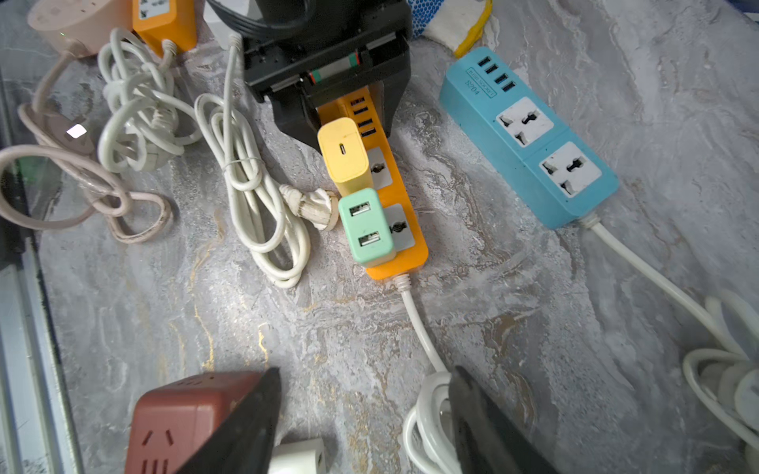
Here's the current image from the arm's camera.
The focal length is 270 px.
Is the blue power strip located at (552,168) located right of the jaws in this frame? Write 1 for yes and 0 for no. 1
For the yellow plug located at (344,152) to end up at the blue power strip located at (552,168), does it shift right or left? Right
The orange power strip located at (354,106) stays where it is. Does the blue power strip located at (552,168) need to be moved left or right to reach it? Left
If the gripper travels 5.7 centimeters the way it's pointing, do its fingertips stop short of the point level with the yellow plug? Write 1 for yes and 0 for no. 1
